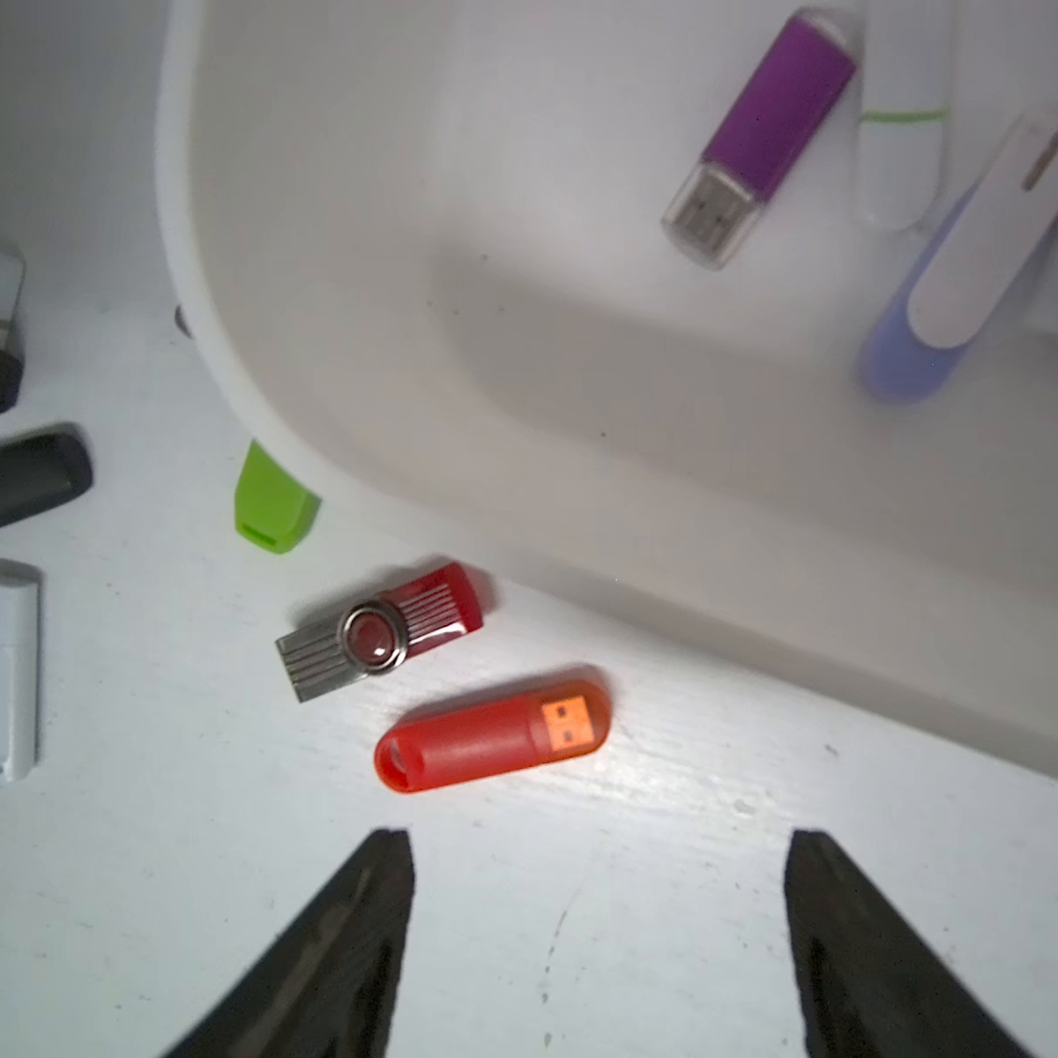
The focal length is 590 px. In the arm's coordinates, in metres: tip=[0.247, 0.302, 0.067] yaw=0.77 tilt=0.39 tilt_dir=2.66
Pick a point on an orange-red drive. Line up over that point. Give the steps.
Orange-red drive: pixel (491, 727)
Where the gripper would land: (612, 723)
Gap right in the image: about -0.030 m
Gap up in the image: about -0.001 m
Image right, in the arm's axes = (cos(yaw), sin(yaw)) = (cos(0.77), sin(0.77)) = (0.718, 0.696)
Image up, in the arm's axes = (-sin(yaw), cos(yaw)) = (-0.696, 0.718)
Move = gap right * image right + gap up * image up = -0.030 * (0.718, 0.696) + (-0.001) * (-0.696, 0.718) = (-0.021, -0.022) m
New position = tip + move = (0.247, 0.302) + (-0.021, -0.022) = (0.226, 0.280) m
Length of the move = sqrt((-0.021)^2 + (-0.022)^2) = 0.030 m
Lined up before moving (within 0.02 m)? 0.030 >= 0.02, so no
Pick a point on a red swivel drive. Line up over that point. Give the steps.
Red swivel drive: pixel (381, 633)
Where the gripper would land: (612, 723)
Gap right in the image: about -0.058 m
Gap up in the image: about 0.021 m
Image right, in the arm's axes = (cos(yaw), sin(yaw)) = (cos(0.77), sin(0.77)) = (0.718, 0.696)
Image up, in the arm's axes = (-sin(yaw), cos(yaw)) = (-0.696, 0.718)
Move = gap right * image right + gap up * image up = -0.058 * (0.718, 0.696) + 0.021 * (-0.696, 0.718) = (-0.056, -0.025) m
New position = tip + move = (0.247, 0.302) + (-0.056, -0.025) = (0.191, 0.277) m
Length of the move = sqrt((-0.056)^2 + (-0.025)^2) = 0.061 m
Lined up before moving (within 0.02 m)? 0.061 >= 0.02, so no
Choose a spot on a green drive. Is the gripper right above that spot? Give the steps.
Green drive: pixel (277, 503)
Where the gripper would land: (612, 723)
Gap right in the image: about -0.086 m
Gap up in the image: about 0.051 m
Image right, in the arm's axes = (cos(yaw), sin(yaw)) = (cos(0.77), sin(0.77)) = (0.718, 0.696)
Image up, in the arm's axes = (-sin(yaw), cos(yaw)) = (-0.696, 0.718)
Move = gap right * image right + gap up * image up = -0.086 * (0.718, 0.696) + 0.051 * (-0.696, 0.718) = (-0.097, -0.023) m
New position = tip + move = (0.247, 0.302) + (-0.097, -0.023) = (0.150, 0.279) m
Length of the move = sqrt((-0.097)^2 + (-0.023)^2) = 0.100 m
Lined up (within 0.02 m)? 0.100 >= 0.02, so no
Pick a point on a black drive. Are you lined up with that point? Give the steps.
Black drive: pixel (2, 484)
Where the gripper would land: (612, 723)
Gap right in the image: about -0.168 m
Gap up in the image: about 0.055 m
Image right, in the arm's axes = (cos(yaw), sin(yaw)) = (cos(0.77), sin(0.77)) = (0.718, 0.696)
Image up, in the arm's axes = (-sin(yaw), cos(yaw)) = (-0.696, 0.718)
Move = gap right * image right + gap up * image up = -0.168 * (0.718, 0.696) + 0.055 * (-0.696, 0.718) = (-0.159, -0.077) m
New position = tip + move = (0.247, 0.302) + (-0.159, -0.077) = (0.088, 0.225) m
Length of the move = sqrt((-0.159)^2 + (-0.077)^2) = 0.177 m
Lined up (within 0.02 m)? 0.177 >= 0.02, so no
